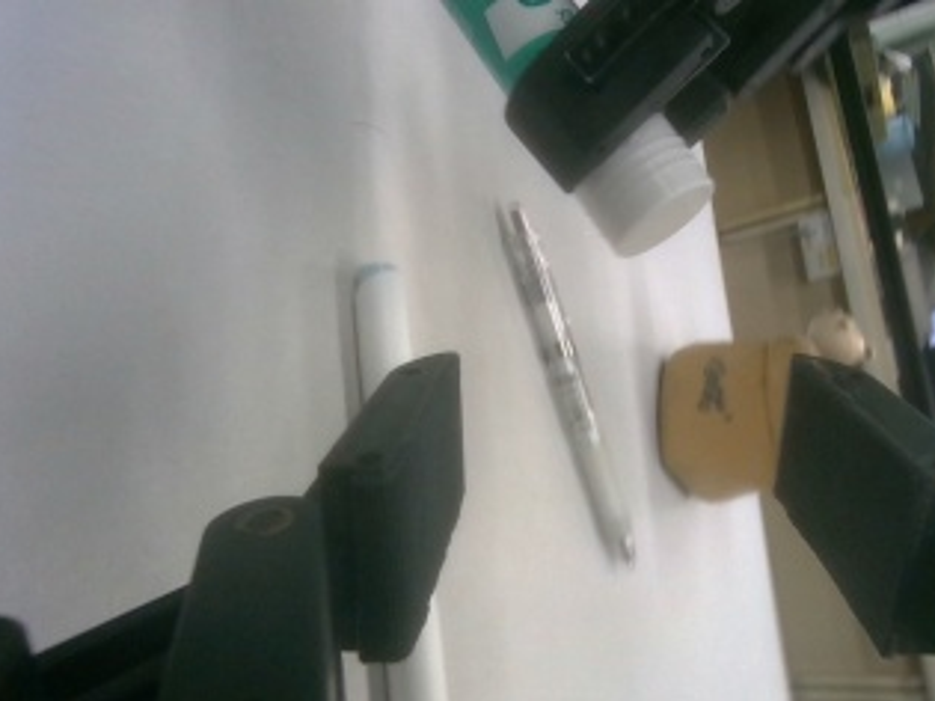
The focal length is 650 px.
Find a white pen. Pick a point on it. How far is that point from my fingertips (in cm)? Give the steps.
Where the fingertips would meet: at (614, 394), depth ≈ 11.2 cm
White pen: at (574, 408), depth ≈ 24.8 cm
Ahead = object depth - fingertip depth = 24.8 - 11.2 = 13.6 cm
Right of the fingertips ≈ -0.4 cm
Down from the fingertips ≈ 1.3 cm
Distance = √(ahead² + right² + down²) = √(13.6² + (-0.4)² + 1.3²) = 13.7 cm
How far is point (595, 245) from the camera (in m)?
0.315
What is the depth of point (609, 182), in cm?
13.4
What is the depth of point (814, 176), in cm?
172.7
